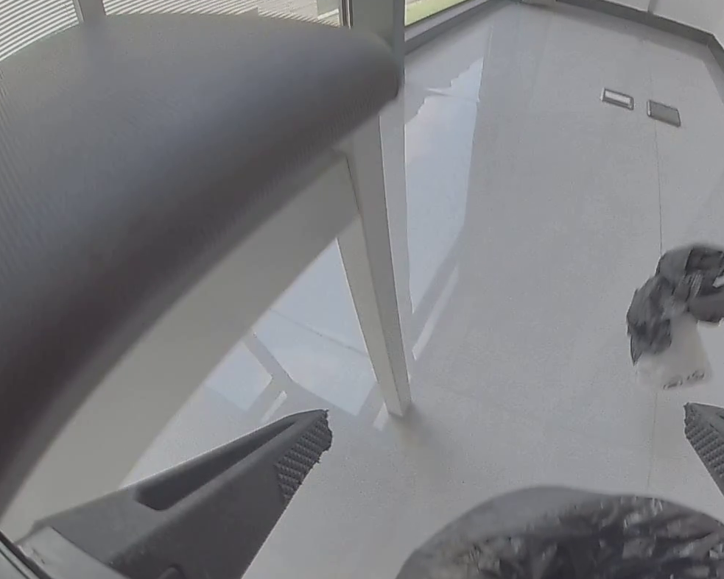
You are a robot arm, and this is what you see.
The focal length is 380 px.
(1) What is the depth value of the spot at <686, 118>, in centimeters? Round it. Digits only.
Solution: 86
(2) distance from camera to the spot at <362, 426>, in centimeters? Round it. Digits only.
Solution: 49
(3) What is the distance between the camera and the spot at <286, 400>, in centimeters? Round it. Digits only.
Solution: 53
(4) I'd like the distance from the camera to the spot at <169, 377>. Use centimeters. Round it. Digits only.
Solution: 14
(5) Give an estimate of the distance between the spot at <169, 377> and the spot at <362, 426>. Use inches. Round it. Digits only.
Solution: 15
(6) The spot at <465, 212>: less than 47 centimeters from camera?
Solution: Nope.
